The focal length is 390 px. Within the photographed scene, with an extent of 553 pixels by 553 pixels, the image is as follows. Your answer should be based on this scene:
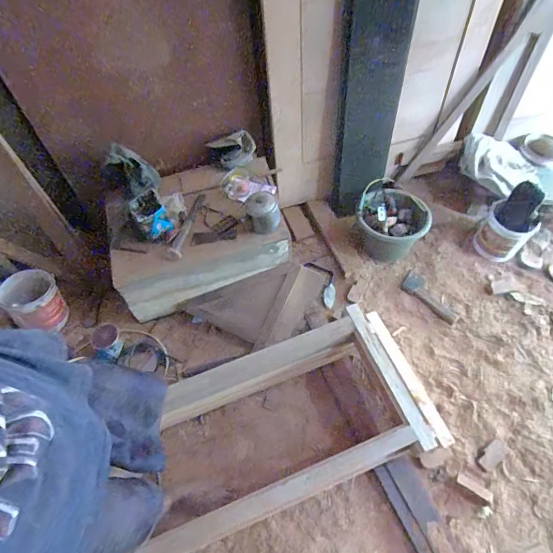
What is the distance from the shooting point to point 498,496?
1.263m

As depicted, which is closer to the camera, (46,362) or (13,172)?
(46,362)

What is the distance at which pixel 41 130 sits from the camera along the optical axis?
127.2cm

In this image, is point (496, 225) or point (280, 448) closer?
point (280, 448)

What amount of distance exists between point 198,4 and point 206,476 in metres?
1.448

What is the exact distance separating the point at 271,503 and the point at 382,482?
42.0cm

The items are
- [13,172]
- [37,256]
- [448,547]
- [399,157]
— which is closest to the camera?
[448,547]

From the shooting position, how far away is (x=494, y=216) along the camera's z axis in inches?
72.49

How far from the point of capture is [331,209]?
6.157ft

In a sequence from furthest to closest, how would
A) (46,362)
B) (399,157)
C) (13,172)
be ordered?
1. (399,157)
2. (13,172)
3. (46,362)

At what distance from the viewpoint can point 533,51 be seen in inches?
69.99

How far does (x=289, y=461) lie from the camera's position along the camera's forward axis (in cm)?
132.2

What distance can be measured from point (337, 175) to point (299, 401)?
100.8cm

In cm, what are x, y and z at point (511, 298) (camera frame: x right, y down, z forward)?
(101.9, 9.8, 169.5)

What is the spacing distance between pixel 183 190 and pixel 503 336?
4.594ft

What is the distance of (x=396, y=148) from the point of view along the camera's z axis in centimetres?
193.6

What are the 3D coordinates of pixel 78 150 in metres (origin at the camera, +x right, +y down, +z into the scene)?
(-0.649, -0.412, 1.280)

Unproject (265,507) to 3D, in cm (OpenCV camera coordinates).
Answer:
(-2.9, 62.6, 105.7)

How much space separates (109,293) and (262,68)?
0.982 metres

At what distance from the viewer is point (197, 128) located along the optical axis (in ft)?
4.987

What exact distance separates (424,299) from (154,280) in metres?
1.103

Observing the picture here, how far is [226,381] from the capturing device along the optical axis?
129.4 centimetres

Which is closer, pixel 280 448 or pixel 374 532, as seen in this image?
pixel 374 532
